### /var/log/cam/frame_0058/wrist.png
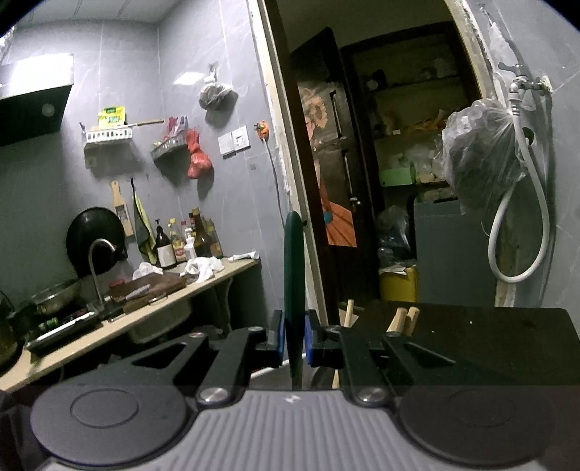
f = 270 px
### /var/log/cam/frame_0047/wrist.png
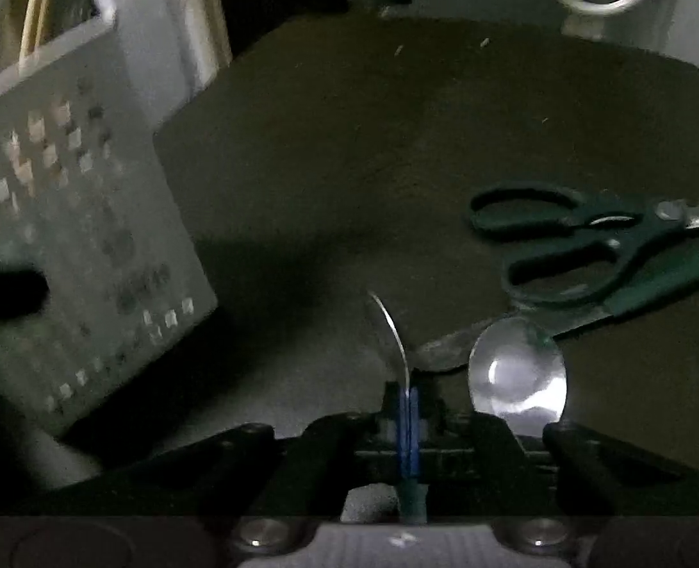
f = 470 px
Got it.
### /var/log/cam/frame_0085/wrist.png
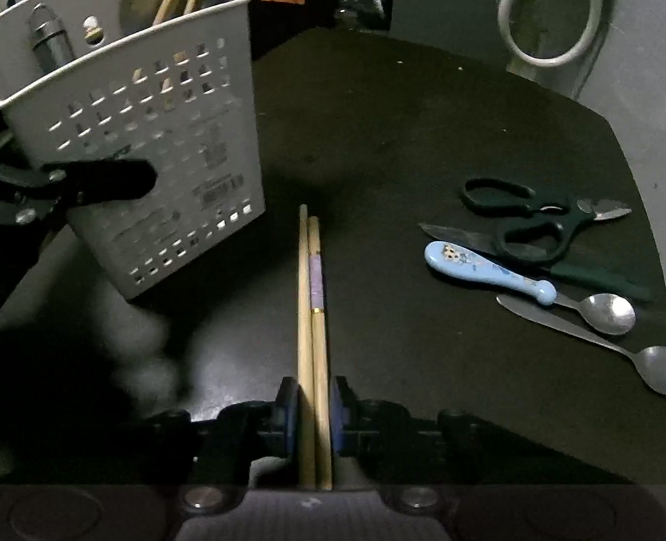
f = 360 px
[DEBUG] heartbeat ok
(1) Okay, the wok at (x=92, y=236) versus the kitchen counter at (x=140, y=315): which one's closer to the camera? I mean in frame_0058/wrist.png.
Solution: the kitchen counter
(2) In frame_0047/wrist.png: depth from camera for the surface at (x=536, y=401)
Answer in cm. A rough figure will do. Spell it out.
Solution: sixteen centimetres
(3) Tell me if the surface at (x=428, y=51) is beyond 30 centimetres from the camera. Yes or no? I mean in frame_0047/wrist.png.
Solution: yes
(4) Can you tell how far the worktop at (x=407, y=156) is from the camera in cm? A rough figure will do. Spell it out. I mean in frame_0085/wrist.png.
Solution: twenty-nine centimetres
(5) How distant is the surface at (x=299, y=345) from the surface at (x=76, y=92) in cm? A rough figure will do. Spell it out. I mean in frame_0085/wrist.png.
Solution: fifteen centimetres
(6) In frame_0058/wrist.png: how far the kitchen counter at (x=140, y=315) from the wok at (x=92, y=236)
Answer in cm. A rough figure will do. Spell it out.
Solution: fifty centimetres
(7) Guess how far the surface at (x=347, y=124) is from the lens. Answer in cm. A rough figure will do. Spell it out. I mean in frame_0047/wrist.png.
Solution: thirty-two centimetres
